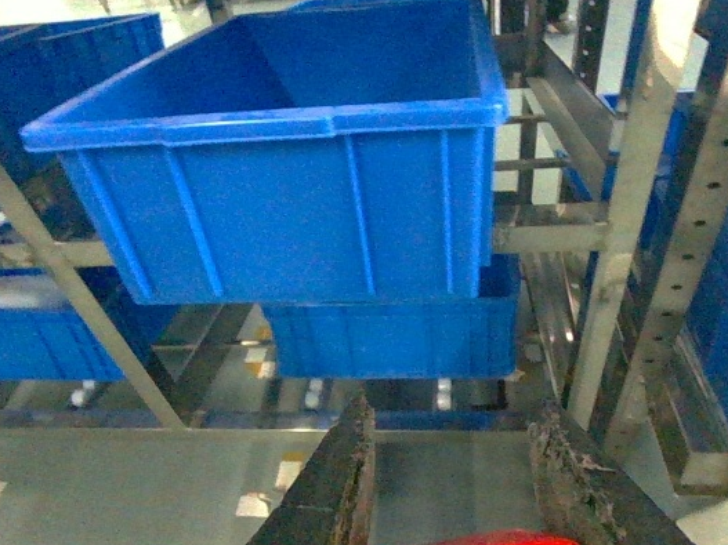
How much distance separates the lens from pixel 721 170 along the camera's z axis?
56.2 centimetres

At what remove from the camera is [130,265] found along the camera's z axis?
48.1 cm

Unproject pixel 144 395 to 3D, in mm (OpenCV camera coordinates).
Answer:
(-342, 193, 883)

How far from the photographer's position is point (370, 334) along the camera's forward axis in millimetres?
905

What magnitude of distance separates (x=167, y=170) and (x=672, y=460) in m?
0.751

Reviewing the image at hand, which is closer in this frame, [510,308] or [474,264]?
[474,264]

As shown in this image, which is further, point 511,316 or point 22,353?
point 22,353

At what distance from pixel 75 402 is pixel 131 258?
2.275ft

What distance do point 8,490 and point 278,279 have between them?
3.712ft

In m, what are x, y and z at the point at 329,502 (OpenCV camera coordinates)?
(-0.004, 0.029, 0.070)

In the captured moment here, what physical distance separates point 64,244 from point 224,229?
32.5 centimetres

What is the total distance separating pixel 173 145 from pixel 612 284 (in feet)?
1.608

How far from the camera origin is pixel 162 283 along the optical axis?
0.497m

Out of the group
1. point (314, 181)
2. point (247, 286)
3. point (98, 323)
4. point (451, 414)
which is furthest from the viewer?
point (451, 414)

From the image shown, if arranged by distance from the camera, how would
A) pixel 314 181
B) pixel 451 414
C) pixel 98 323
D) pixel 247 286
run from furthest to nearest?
pixel 451 414, pixel 98 323, pixel 247 286, pixel 314 181

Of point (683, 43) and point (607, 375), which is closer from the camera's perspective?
point (683, 43)

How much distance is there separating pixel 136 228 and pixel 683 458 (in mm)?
733

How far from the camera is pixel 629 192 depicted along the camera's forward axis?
55.2cm

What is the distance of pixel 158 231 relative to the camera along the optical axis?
0.463 metres

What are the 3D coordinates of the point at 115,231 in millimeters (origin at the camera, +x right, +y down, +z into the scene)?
(-200, -33, 461)

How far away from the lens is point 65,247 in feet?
2.210

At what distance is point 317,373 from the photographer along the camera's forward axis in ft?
3.181

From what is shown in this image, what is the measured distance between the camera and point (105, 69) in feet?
3.395
